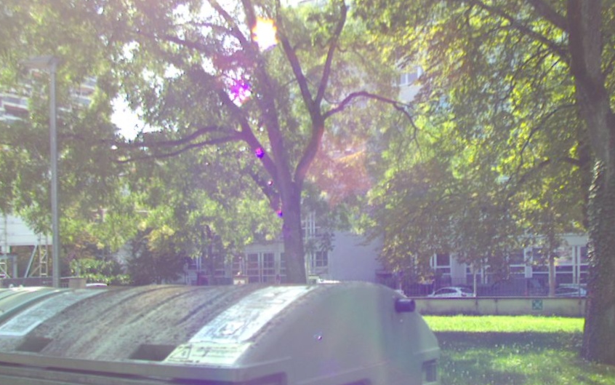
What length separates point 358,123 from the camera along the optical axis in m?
23.3

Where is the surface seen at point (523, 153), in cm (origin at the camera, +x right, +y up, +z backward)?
(619, 105, -2122)

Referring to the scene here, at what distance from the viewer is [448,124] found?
811 inches

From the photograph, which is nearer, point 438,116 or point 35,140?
point 35,140

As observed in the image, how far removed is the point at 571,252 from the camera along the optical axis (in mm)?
54392

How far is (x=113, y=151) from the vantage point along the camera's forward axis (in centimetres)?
1739

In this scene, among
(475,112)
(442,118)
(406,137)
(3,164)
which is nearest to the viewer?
(3,164)

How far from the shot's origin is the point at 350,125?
23305 mm

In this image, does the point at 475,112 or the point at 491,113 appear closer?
the point at 475,112

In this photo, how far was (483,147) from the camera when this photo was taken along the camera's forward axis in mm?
18575

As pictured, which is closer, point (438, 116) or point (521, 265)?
point (521, 265)

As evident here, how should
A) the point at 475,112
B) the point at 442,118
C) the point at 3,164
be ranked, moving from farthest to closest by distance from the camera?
the point at 442,118, the point at 475,112, the point at 3,164

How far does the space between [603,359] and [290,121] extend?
7888 mm

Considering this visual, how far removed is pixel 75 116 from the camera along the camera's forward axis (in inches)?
598

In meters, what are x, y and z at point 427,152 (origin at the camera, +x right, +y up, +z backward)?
(3.82, 1.22, -23.54)

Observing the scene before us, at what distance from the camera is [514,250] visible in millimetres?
16835

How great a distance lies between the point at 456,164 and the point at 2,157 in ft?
41.5

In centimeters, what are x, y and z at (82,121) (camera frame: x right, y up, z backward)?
(-494, 149, -1603)

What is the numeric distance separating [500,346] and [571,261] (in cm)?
4390

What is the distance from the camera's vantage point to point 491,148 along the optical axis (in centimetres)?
1804

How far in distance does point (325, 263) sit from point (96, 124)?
48.1 ft

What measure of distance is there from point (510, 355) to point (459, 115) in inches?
288

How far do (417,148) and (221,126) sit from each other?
29.1 ft
